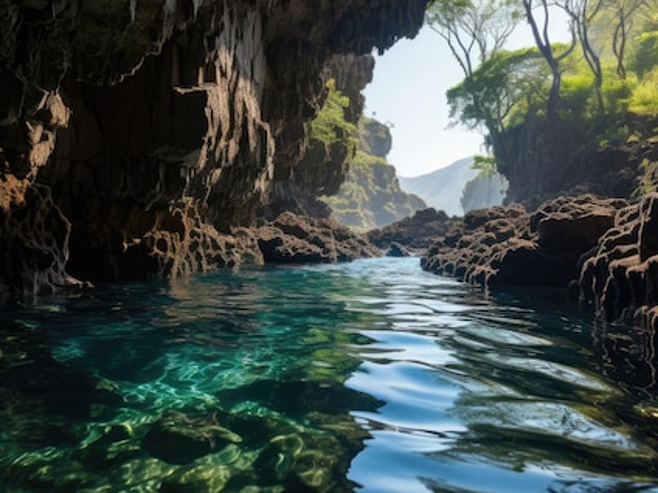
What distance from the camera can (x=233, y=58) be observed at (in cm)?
1436

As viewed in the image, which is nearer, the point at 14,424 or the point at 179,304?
the point at 14,424

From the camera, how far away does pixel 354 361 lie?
454 centimetres

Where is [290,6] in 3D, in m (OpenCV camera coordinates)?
(-1.40, -9.10, 18.70)

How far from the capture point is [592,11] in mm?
37172

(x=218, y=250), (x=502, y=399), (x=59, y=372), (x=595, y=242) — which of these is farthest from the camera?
(x=218, y=250)

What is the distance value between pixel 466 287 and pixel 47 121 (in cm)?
956

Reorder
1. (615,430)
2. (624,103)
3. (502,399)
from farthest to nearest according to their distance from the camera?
(624,103) → (502,399) → (615,430)

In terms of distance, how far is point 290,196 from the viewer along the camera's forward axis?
34.1 m

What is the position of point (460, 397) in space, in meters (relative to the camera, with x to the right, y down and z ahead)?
(0.95, 1.09, 3.52)

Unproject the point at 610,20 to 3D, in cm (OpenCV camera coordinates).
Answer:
(2789, -2235, 4595)

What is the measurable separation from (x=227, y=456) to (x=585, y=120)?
4045 centimetres

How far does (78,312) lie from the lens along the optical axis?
23.6 feet

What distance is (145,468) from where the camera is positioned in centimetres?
248

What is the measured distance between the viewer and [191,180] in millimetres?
14542

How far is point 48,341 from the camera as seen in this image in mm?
5248

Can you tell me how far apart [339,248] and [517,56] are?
2687 cm

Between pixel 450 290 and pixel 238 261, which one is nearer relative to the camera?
pixel 450 290

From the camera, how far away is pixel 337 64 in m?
33.1

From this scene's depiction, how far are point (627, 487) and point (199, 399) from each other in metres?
2.62

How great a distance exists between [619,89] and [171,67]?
111 ft

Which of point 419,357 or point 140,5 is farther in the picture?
point 140,5

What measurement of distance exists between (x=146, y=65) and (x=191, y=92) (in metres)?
1.27
